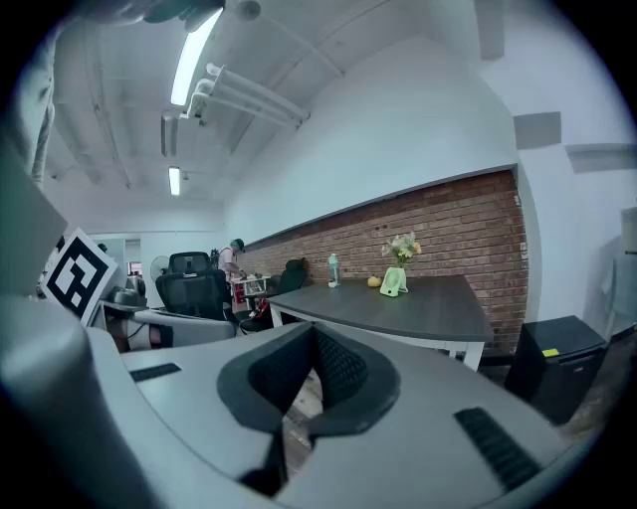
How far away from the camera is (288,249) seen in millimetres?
2206

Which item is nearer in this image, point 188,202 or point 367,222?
point 367,222

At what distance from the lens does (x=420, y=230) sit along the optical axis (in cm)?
101.6

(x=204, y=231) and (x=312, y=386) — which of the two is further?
(x=204, y=231)

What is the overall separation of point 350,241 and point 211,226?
4413 millimetres

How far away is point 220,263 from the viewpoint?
2.199 m

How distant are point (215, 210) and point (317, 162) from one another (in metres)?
4.092

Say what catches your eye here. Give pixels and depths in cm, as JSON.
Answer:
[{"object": "fan", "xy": [394, 283], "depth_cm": 76.4}]

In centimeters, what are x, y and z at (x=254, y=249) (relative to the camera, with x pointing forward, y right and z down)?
(308.8, -133.2, -2.0)

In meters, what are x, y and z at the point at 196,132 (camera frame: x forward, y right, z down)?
(1.691, -1.978, -1.944)

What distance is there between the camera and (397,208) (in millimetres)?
1129

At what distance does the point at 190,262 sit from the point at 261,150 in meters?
2.525

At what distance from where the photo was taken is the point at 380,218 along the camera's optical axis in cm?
124.0

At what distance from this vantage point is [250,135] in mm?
2045

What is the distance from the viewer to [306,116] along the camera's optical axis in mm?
1545

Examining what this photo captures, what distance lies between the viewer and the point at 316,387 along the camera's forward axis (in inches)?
37.06

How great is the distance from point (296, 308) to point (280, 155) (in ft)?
7.140

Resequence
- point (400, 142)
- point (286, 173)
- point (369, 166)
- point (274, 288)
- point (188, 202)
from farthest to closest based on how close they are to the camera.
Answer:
point (188, 202)
point (274, 288)
point (286, 173)
point (369, 166)
point (400, 142)
